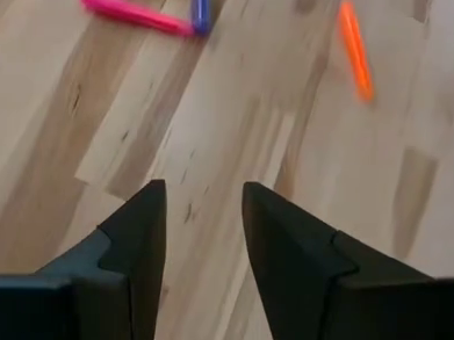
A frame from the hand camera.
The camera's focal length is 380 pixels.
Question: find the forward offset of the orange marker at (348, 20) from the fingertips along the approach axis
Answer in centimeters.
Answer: 24.1 centimeters

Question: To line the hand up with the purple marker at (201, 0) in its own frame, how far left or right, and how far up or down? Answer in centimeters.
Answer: 0.9 centimeters right, 5.5 centimeters up

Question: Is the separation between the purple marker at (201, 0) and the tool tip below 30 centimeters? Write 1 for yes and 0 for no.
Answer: 1

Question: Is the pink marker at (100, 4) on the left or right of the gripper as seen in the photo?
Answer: left

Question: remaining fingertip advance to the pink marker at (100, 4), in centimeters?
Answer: 20.4 centimeters

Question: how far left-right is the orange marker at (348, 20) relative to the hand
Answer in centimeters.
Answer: 13.7 centimeters right

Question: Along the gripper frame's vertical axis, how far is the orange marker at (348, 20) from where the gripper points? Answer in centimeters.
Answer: 3.9 centimeters up

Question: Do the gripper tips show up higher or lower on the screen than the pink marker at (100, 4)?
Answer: lower

